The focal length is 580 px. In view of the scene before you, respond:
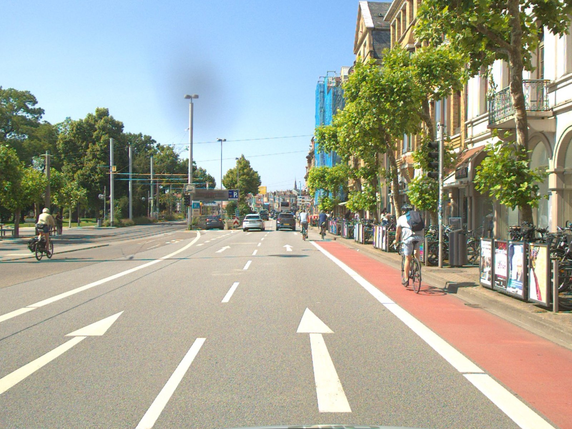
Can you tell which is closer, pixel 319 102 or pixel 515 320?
pixel 515 320

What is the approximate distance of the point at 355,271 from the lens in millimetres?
15731

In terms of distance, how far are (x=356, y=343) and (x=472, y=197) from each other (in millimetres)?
20625

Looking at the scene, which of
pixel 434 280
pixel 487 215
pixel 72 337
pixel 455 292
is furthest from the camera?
pixel 487 215

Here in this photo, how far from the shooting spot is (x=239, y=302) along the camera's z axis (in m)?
10.2

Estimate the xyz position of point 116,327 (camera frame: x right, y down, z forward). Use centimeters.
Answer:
(-232, 148, 800)

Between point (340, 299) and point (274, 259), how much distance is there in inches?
373

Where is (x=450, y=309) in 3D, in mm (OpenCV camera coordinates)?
(2759, 1519, 9625)

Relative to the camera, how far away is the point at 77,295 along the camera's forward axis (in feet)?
37.5

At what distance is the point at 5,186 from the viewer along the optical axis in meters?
34.8

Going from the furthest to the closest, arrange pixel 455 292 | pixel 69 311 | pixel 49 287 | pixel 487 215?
pixel 487 215, pixel 49 287, pixel 455 292, pixel 69 311

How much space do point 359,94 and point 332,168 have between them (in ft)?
140

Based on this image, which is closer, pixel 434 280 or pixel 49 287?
pixel 49 287

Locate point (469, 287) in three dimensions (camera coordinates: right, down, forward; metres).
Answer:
(3.76, 1.42, 11.75)

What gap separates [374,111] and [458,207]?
1082cm

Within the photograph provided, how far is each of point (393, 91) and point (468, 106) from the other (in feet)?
26.7

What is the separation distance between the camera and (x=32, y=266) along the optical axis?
739 inches

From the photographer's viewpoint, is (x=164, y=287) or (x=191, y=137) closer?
(x=164, y=287)

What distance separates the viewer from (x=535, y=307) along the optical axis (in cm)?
913

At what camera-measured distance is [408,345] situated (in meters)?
6.86

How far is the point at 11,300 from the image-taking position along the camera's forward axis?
10843 millimetres

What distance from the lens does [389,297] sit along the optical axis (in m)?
10.8

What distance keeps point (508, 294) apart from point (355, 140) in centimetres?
1651
